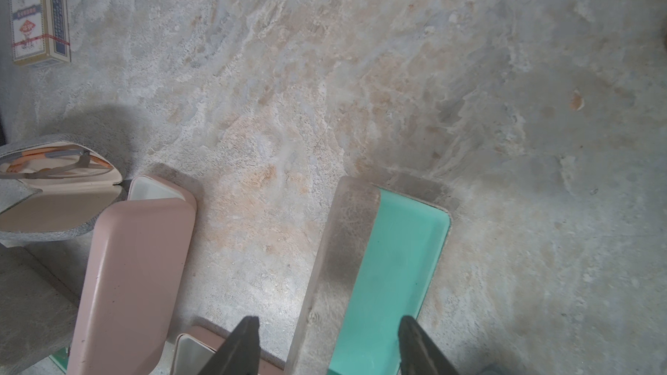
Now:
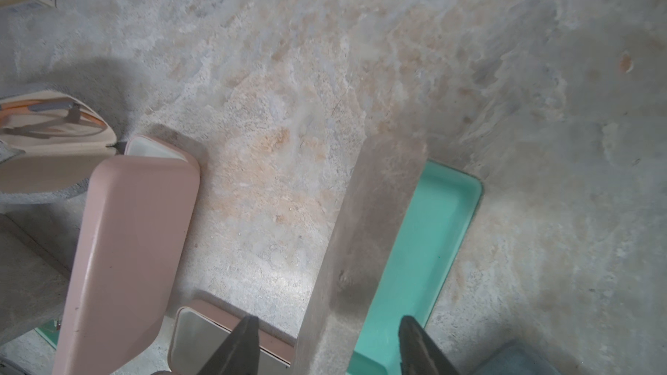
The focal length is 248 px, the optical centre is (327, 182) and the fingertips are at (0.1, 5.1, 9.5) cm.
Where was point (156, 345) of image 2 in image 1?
[158, 370]
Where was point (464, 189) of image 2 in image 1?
[435, 220]
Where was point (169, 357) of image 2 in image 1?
out of view
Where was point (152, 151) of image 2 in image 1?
[154, 190]
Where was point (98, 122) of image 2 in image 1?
[105, 164]
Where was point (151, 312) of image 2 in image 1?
[153, 339]
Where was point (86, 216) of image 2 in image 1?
[91, 256]
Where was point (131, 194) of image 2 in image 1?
[132, 236]
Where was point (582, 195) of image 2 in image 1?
[546, 224]
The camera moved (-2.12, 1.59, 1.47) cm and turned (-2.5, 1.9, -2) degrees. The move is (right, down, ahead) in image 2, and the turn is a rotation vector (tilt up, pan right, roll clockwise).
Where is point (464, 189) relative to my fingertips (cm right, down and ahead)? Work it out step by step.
In image 1: (435, 220)
Lens distortion: small
Corrected for the turn = (435, 220) rotated by (2.5, -1.9, 2) degrees = (424, 212)
Parallax in x = 424 - 464 = -40 px
Pixels from centre = 424 - 327 = 97 px
Depth = (focal length × move right - pixels from centre × move ahead) / parallax = (248 × (-2.12) - 97 × 1.47) / (-40) = (-525.76 - 142.59) / (-40) = -668.35 / (-40) = 16.7 cm
Right of the camera = (x - centre x) × depth / focal length = (464 - 327) × 16.7 / 248 = 9.2 cm
Down from the camera = (y - centre y) × depth / focal length = (189 - 182) × 16.7 / 248 = 0.5 cm
Offset = (right, down, depth) - fingertips = (9.2, 0.5, 16.7) - (0.1, 5.1, 9.5) = (9.1, -4.6, 7.2) cm
Is that point where the fingertips would close? no
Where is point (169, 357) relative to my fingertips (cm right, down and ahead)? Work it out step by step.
In image 1: out of view, so can't triangulate
Depth ≈ 23.3 cm
Right of the camera ≈ -14.9 cm
Down from the camera ≈ 15.4 cm
Offset = (right, down, depth) - fingertips = (-14.9, 15.4, 23.3) - (0.1, 5.1, 9.5) = (-15.0, 10.3, 13.8) cm
Is that point where the fingertips would close? no
